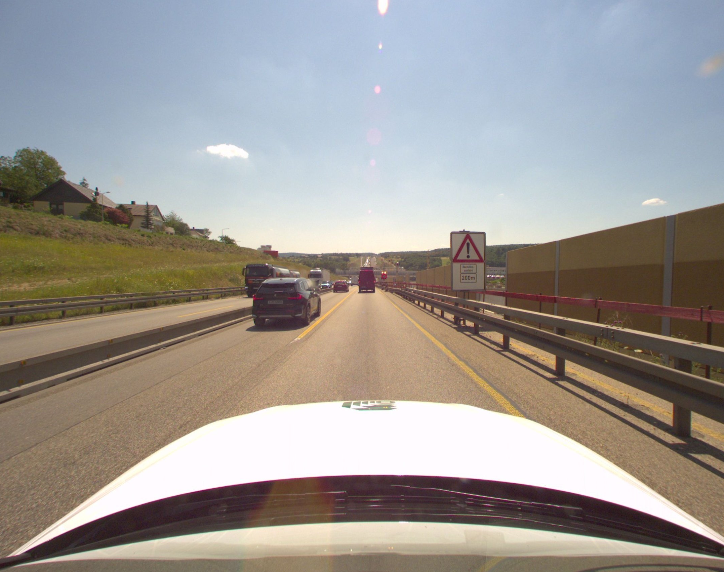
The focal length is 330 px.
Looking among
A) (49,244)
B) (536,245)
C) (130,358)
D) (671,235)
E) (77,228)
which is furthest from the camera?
(77,228)

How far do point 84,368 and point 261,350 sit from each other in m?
2.94

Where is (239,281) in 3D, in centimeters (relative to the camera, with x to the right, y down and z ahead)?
(-1720, -62, 4598)

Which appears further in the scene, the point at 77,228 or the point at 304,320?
the point at 77,228

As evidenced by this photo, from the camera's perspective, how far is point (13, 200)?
2843 inches

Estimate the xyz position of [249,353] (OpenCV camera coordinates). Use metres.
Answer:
(-2.36, 1.40, 6.91)

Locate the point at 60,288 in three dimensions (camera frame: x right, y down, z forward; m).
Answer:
(-16.96, 0.11, 18.50)

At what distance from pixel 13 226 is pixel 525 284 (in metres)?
52.3

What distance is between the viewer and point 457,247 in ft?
36.4

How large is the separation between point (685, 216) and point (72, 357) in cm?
1334

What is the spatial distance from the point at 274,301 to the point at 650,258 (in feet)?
35.5

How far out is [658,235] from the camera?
28.7 ft

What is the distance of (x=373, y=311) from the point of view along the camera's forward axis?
1542cm

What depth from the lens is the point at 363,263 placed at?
6498 centimetres

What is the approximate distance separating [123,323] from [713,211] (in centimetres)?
1830

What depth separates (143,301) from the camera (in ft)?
61.2

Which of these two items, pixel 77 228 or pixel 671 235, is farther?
pixel 77 228

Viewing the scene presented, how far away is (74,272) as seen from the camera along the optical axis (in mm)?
28054

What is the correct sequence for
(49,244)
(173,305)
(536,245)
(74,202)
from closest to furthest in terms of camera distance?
(536,245) → (173,305) → (49,244) → (74,202)

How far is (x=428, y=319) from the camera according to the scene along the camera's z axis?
12.5m

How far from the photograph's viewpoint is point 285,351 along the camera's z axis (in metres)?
7.03

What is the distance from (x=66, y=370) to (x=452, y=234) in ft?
33.4

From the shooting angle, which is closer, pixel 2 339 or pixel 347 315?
pixel 2 339
